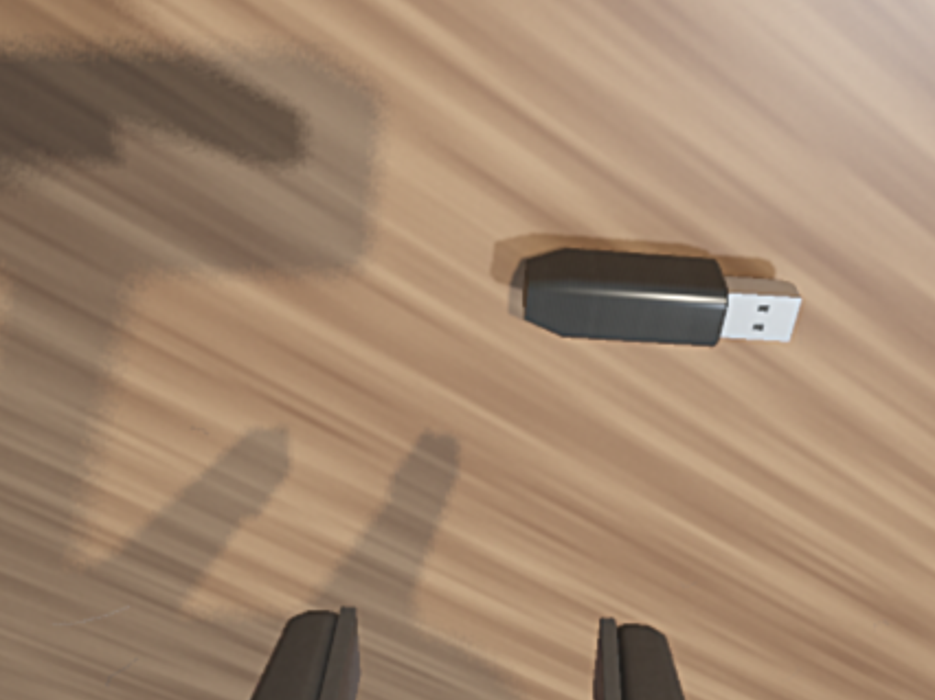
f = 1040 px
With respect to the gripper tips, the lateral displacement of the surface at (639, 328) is 20 mm to the right.
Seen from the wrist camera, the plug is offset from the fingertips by 22 mm to the right.
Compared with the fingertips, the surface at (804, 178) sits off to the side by 45 mm to the right.
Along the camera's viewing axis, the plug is 157 mm out.
